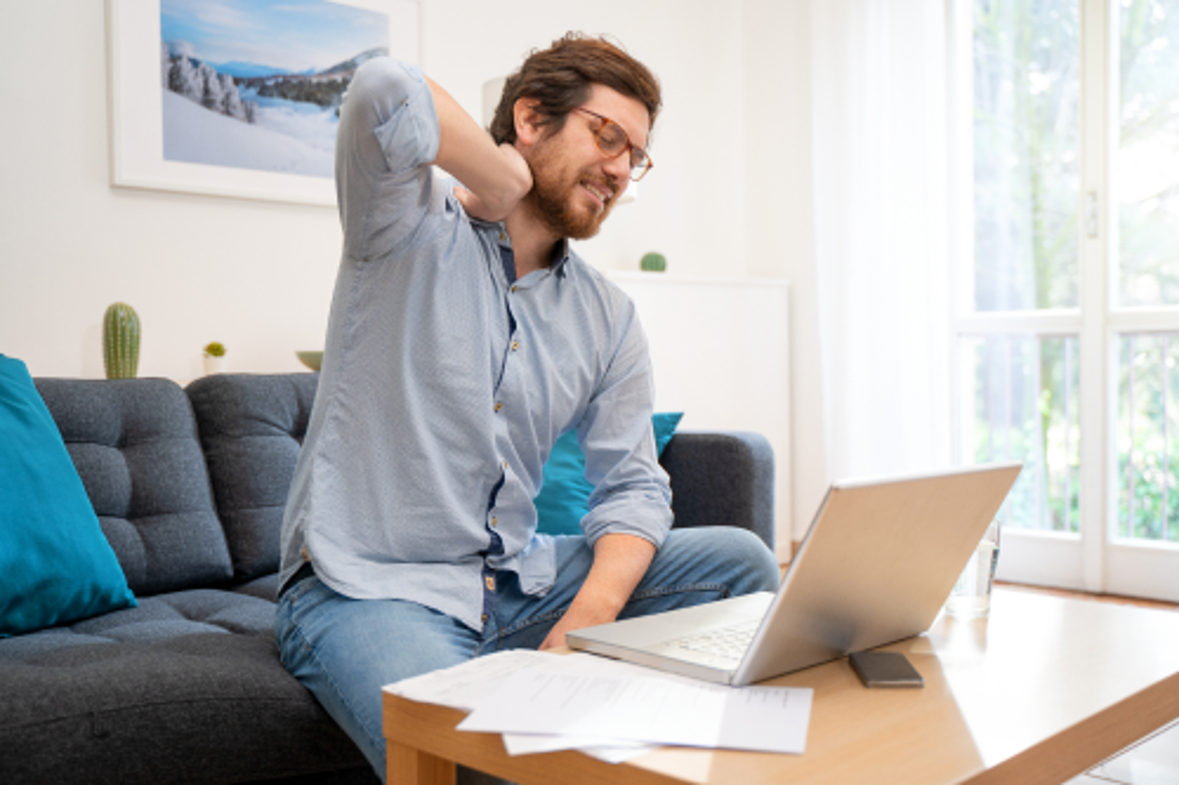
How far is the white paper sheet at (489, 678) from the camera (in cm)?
81.5
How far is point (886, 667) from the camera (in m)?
0.891
